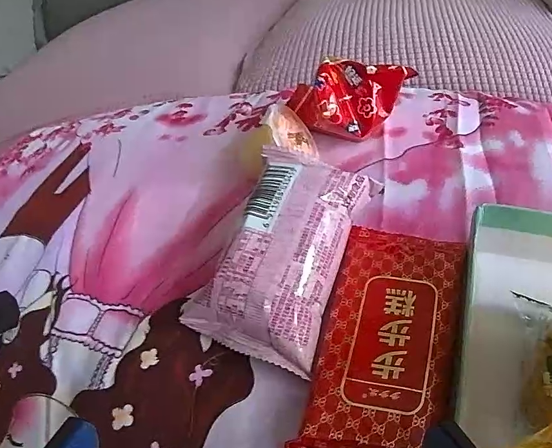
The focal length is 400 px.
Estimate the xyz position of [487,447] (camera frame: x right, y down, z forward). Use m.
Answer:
(0.078, 0.076, 0.111)

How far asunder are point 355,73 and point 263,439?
0.204 meters

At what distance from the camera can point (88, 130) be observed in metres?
0.355

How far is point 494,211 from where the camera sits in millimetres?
155

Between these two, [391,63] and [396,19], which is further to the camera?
[396,19]

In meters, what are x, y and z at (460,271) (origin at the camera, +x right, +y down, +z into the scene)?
(0.083, 0.018, 0.165)

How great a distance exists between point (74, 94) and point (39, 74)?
9.97 inches

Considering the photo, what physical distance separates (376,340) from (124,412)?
0.391 feet

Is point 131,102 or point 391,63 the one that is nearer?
point 391,63

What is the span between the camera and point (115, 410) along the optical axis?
16.1cm

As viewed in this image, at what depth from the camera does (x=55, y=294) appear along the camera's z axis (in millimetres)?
215

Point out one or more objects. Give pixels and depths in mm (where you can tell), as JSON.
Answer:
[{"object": "pink snack packet", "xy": [284, 275], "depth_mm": 156}, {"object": "small yellow snack", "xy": [284, 134], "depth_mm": 221}, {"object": "green-rimmed tray", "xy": [476, 263]}, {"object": "red foil bag", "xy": [348, 98], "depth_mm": 228}]

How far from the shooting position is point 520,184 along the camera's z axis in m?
0.197

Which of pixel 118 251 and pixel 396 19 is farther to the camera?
pixel 396 19

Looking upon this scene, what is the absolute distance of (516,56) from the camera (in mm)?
292

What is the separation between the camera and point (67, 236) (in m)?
0.243

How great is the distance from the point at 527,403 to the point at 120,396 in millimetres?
180

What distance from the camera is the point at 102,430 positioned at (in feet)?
0.512
